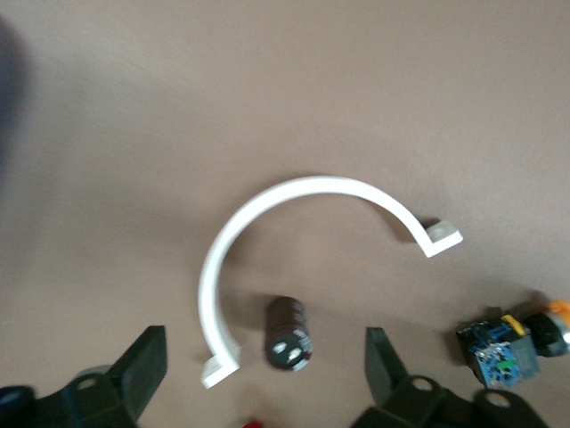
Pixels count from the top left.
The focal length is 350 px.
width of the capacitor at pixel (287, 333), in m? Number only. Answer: 0.027
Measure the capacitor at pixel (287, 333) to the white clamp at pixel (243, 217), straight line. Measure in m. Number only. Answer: 0.073
